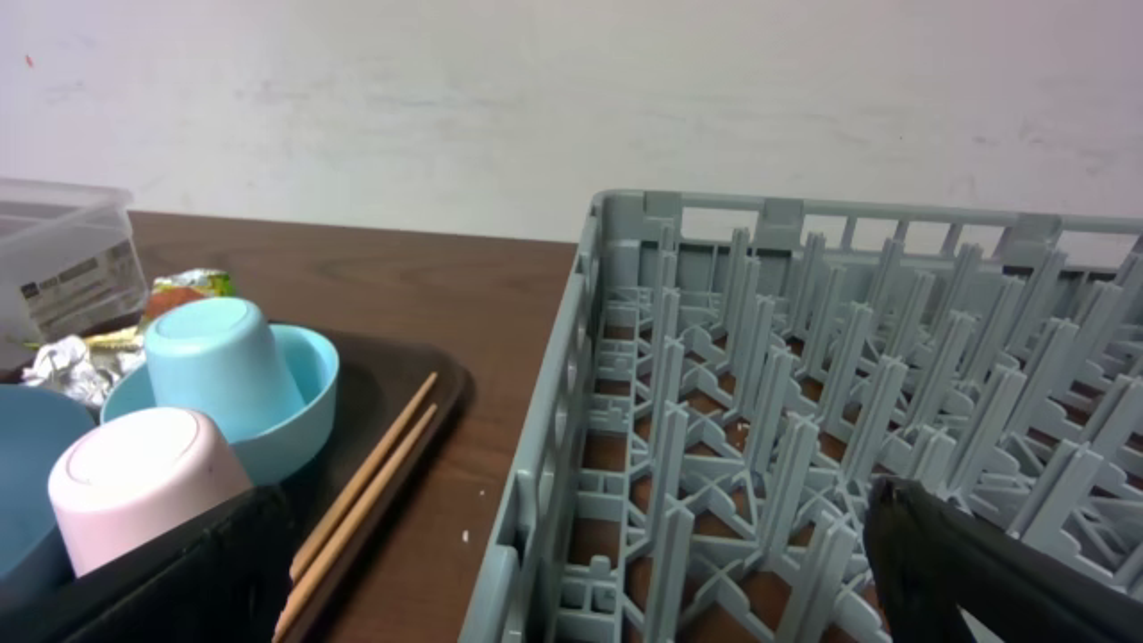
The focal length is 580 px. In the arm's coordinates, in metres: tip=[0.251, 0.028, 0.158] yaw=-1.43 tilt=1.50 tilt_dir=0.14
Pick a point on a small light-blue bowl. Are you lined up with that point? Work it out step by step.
Small light-blue bowl: at (283, 447)
Spot straight below the gripper: below the picture
Gap right in the picture ≈ -0.150 m
Gap up in the picture ≈ 0.163 m
Picture right, in the arm's axes = (cos(yaw), sin(yaw)) = (cos(-1.43), sin(-1.43)) = (0.140, -0.990)
Picture up, in the arm's axes = (-sin(yaw), cos(yaw)) = (0.990, 0.140)
Move = gap right * picture right + gap up * picture up = -0.150 * (0.140, -0.990) + 0.163 * (0.990, 0.140) = (0.140, 0.171) m
Goal = tip + move = (0.251, 0.028) + (0.140, 0.171) = (0.391, 0.199) m
Length of the move = sqrt(0.140^2 + 0.171^2) = 0.221 m
Lined up (within 0.02 m)? 0.221 >= 0.02, so no
